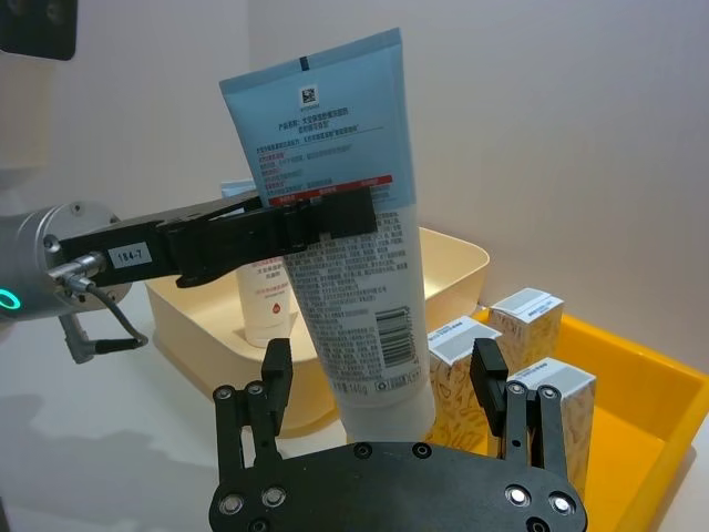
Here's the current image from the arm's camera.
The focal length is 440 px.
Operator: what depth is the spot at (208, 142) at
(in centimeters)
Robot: Roughly 79.3 cm from the viewpoint.
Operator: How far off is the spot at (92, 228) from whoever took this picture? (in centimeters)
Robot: Depth: 21.8 cm.
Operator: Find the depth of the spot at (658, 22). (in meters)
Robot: The depth is 0.373 m.
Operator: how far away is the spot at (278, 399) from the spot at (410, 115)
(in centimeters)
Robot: 50.8 cm or so.
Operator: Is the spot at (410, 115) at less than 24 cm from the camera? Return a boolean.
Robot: False
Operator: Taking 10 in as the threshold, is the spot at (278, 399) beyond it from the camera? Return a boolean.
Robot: False
